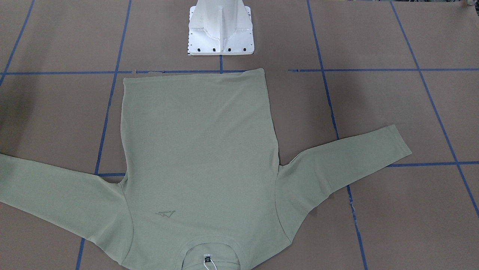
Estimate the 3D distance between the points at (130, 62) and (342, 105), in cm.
82.5
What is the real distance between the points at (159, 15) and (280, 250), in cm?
103.9
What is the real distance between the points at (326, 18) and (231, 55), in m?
0.472
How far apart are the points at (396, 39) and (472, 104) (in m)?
0.386
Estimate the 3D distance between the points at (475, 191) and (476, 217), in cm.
8.7
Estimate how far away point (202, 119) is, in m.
0.901
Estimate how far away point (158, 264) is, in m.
0.708
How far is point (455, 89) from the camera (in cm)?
101.3
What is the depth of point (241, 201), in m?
0.790
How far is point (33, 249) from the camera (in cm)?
71.7
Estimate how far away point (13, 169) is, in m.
0.800
